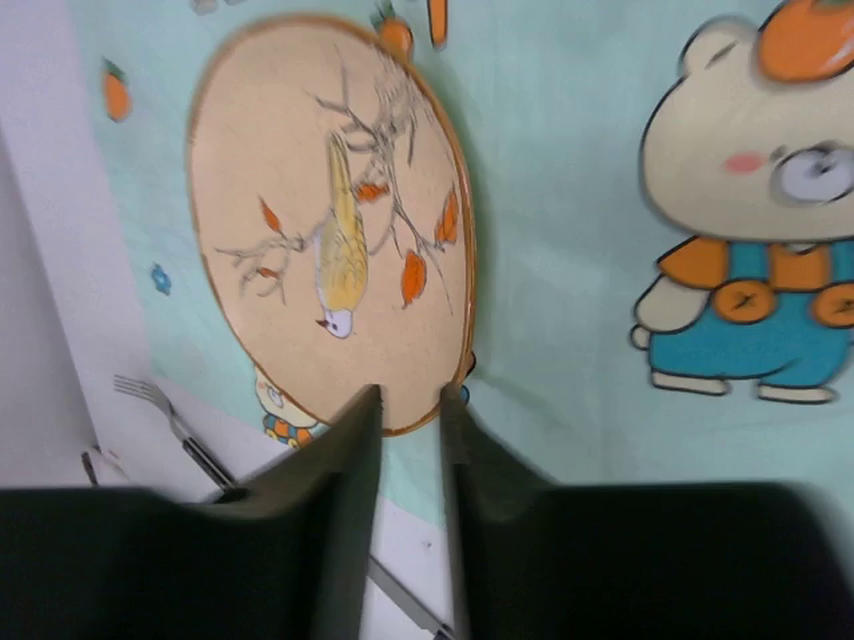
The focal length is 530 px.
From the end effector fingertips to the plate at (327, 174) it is 143 millimetres.
